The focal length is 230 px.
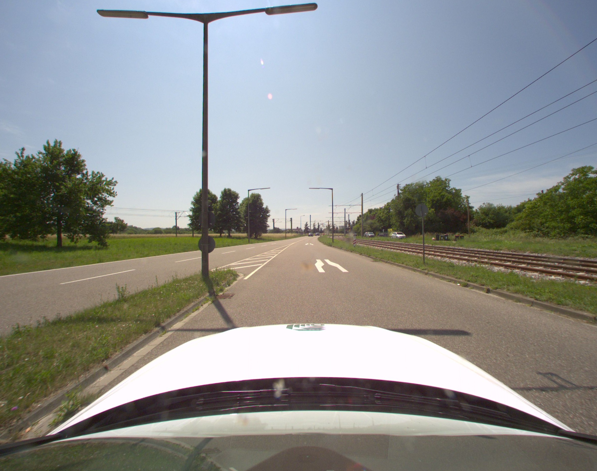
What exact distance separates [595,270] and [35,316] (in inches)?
586

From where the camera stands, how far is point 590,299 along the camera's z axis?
428 centimetres

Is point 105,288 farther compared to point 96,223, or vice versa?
point 96,223

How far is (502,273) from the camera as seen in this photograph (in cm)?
680

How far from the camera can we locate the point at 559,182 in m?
29.3

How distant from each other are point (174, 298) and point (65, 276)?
701 cm

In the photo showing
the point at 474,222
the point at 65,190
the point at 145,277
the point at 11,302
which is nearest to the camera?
the point at 11,302

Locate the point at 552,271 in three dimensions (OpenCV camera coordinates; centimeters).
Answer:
(794, 110, 716)

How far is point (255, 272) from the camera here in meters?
9.70

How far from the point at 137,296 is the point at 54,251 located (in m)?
21.3

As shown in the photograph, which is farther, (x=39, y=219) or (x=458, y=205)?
(x=458, y=205)

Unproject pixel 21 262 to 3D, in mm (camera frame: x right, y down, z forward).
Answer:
(-14064, 1376, 12167)

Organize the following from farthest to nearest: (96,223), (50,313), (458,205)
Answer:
(458,205) > (96,223) > (50,313)

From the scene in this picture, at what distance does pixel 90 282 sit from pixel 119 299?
4.23 m

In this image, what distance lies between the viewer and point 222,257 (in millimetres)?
16562

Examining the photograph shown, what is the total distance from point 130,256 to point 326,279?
14.8 metres

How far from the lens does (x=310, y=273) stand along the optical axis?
955 centimetres

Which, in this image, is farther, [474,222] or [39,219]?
[474,222]

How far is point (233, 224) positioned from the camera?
160ft

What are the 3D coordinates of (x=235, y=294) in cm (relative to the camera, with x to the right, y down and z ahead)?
(-167, 156, 624)

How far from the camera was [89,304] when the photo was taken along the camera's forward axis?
218 inches

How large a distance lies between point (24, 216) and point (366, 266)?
95.0 ft

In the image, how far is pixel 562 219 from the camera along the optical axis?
87.1 ft
